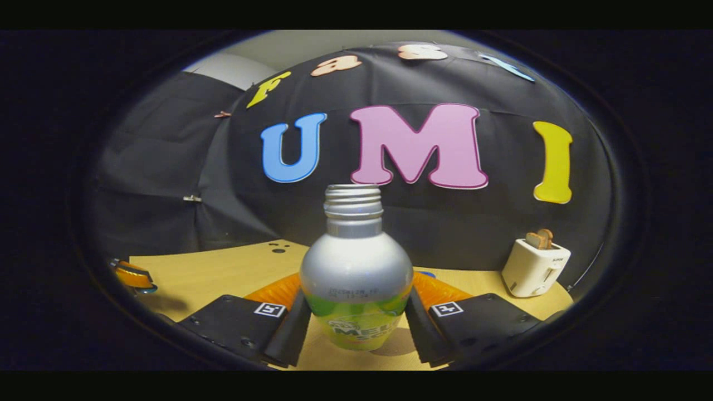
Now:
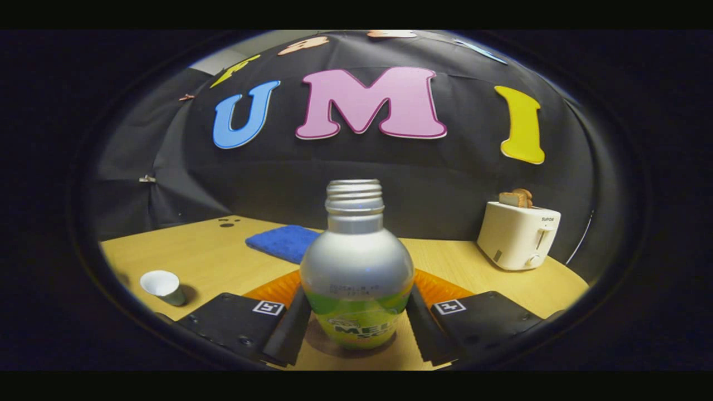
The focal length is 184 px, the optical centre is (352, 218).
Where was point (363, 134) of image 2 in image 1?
[414, 184]
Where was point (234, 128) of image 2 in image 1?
[286, 162]
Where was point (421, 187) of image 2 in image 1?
[462, 231]
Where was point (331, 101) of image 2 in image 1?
[383, 146]
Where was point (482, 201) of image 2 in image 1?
[511, 238]
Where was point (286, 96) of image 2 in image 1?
[335, 133]
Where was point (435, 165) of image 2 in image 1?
[476, 211]
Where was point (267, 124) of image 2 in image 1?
[321, 163]
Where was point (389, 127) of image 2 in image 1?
[437, 178]
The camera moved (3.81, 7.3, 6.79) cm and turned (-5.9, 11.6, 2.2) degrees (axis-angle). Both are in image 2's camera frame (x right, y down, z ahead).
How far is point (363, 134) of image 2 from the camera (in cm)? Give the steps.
Same point in image 1: (414, 184)
Lens distortion: too large to triangulate
Estimated depth ≈ 43.9 cm
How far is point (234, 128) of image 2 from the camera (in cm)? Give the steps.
Same point in image 1: (286, 162)
Lens distortion: too large to triangulate
Estimated depth ≈ 50.3 cm
